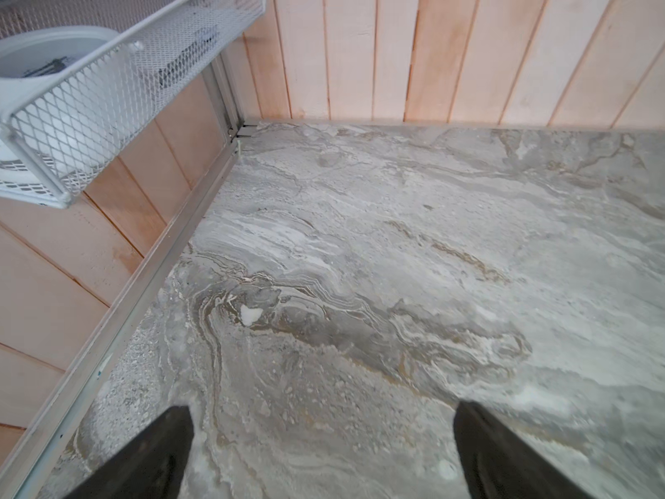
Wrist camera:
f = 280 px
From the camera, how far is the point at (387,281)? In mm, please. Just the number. 256
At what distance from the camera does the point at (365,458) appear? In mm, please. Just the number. 180
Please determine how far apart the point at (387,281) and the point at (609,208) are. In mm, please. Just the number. 236
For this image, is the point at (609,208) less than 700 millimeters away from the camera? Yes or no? yes
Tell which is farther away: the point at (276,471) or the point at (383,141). point at (383,141)
